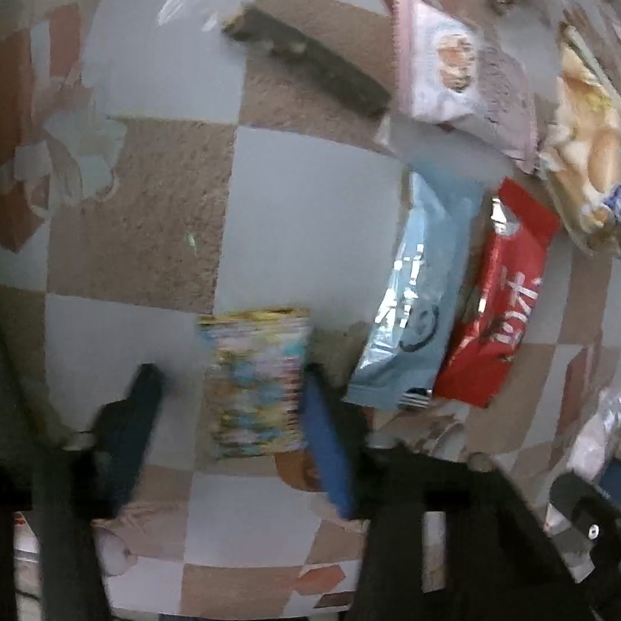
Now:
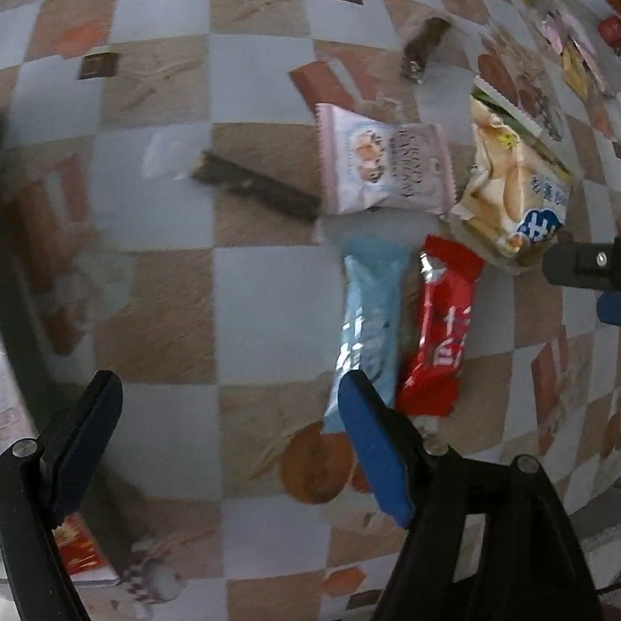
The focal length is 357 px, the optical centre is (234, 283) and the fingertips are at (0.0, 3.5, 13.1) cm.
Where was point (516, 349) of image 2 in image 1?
[559, 345]
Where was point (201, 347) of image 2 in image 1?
[197, 258]
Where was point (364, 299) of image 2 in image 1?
[429, 234]
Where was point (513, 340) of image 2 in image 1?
[558, 333]
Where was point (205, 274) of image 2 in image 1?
[220, 157]
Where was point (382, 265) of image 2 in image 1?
[452, 198]
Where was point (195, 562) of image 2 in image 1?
[150, 539]
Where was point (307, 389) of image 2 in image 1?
[331, 341]
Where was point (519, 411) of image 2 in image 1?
[544, 418]
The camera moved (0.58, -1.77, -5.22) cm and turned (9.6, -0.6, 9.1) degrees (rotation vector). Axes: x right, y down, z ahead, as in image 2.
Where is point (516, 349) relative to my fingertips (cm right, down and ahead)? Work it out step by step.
Match in image 1: (559, 345)
Lens distortion: too large to triangulate
Depth by eye ≈ 18.7 cm
Right of the camera ≈ 19.6 cm
Down from the camera ≈ 4.6 cm
From the fingertips = (right, down, depth) - fingertips = (19.6, 4.6, 18.7) - (0.0, 3.5, 13.1) = (19.6, 1.1, 5.6) cm
Between the fingers? no
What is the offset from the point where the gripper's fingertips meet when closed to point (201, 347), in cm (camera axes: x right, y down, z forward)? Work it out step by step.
Match in image 1: (197, 258)
Lens distortion: small
With the camera's turn undone = (197, 258) rotated by (-9.6, 0.6, -9.1) degrees = (202, 324)
Shift in y = 324 - 347 = -23 px
Pixels from centre = 324 - 283 = 41 px
Depth = (focal length * move down - pixels from centre * move ahead) / shift = (357 * (-1.77) - 41 * (-5.22)) / (-23) = (-631.89 - (-214.02)) / (-23) = -417.87 / (-23) = 18.2 cm
Right of the camera = (x - centre x) * depth / focal length = (201 - 234) * 18.2 / 357 = -1.7 cm
Down from the camera = (y - centre y) * depth / focal length = (347 - 283) * 18.2 / 357 = 3.3 cm
From the fingertips = (right, down, depth) - fingertips = (-1.7, 3.3, 18.2) - (0.0, 3.5, 13.1) = (-1.7, -0.2, 5.1) cm
Between the fingers? no
